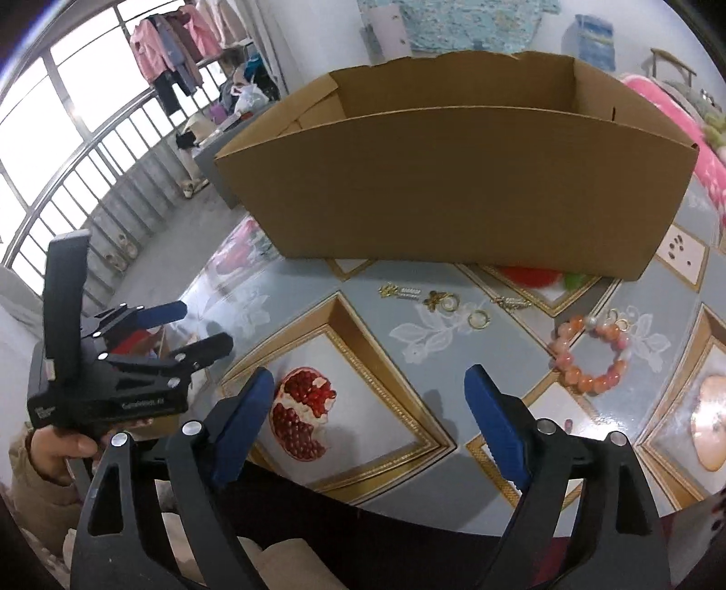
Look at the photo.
**closer one? pixel column 557, row 138 / pixel column 526, row 345**
pixel column 557, row 138

**In this picture, how far from the camera is pixel column 558, row 291, in centimeters? Write numbers in words.**
twelve centimetres

**In this image, which is closer: pixel column 304, row 76 or pixel column 345, row 367?**
pixel column 345, row 367

**Of pixel column 468, row 127 and pixel column 354, row 350, which sits deeper in the scene?**
pixel column 354, row 350

**Give me the direct distance from pixel column 354, row 350 to pixel column 304, row 76. (Unit: centimeters) Write numbers in words.**
one hundred sixty-four centimetres

**Distance, pixel column 345, row 367 to pixel column 558, row 291, in centimeters? Write numbers in words.**
twelve centimetres

